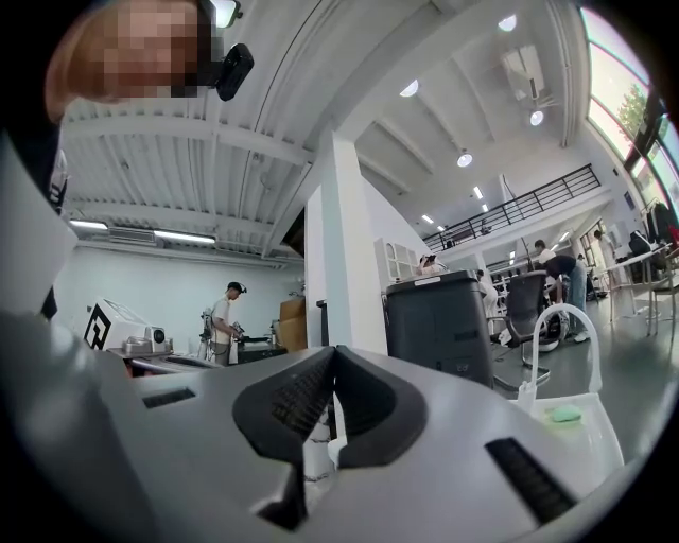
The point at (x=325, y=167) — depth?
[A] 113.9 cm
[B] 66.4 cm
A

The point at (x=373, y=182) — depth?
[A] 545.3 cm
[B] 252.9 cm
A

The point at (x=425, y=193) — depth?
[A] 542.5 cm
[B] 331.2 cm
A

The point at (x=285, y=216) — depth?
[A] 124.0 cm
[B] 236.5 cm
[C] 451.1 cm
B

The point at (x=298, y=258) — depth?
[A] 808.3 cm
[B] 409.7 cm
B

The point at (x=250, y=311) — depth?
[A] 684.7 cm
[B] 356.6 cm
B

